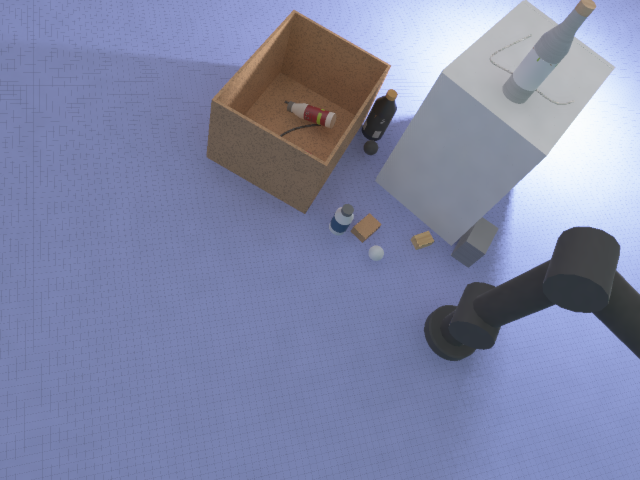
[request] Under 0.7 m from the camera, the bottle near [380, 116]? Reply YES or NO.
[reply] NO
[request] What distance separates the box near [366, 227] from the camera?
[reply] 1.33 m
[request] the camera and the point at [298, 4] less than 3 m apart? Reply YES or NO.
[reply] YES
